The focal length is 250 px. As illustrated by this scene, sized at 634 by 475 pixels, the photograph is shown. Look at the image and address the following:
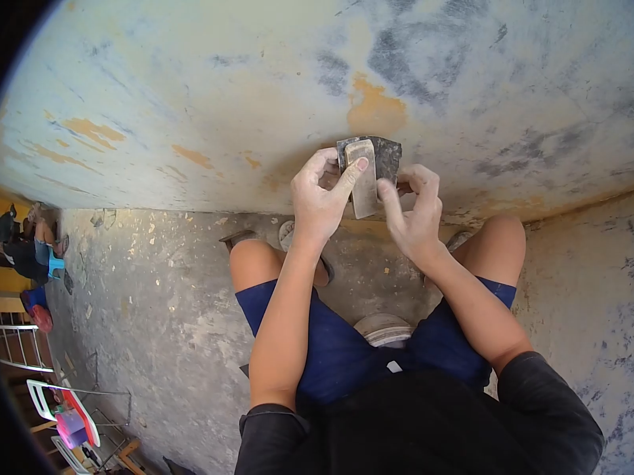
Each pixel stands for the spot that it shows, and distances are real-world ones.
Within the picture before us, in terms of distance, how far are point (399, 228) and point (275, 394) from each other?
1.012 feet

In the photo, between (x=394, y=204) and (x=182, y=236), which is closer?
(x=394, y=204)

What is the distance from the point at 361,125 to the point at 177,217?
103.1 centimetres

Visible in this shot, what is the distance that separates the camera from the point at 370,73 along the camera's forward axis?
197 millimetres

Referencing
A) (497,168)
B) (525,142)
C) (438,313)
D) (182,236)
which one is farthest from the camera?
(182,236)

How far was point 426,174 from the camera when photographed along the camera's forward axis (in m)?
0.264

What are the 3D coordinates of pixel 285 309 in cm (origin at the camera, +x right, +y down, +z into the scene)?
(-4.6, 10.1, 33.1)

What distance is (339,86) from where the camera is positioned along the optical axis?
8.80 inches

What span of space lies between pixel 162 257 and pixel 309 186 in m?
1.050

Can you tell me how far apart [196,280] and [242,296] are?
709 millimetres

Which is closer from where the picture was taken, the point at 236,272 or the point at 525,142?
the point at 525,142

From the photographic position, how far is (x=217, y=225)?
99.0cm

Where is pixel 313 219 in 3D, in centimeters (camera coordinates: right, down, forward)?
(-0.5, -2.3, 30.7)

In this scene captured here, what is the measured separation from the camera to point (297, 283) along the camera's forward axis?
32.9 cm

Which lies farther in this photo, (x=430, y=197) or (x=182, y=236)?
(x=182, y=236)

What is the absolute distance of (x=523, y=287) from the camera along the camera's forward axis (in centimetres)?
60.3

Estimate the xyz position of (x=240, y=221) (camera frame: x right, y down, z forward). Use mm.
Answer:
(-315, -63, 968)

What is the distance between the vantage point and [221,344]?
3.063 ft

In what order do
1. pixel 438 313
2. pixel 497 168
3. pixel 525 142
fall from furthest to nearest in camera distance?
pixel 438 313
pixel 497 168
pixel 525 142

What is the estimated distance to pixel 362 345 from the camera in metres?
0.452

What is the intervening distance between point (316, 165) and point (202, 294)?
0.900 metres

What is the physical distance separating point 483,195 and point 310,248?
0.434 m

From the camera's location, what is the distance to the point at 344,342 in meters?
0.433
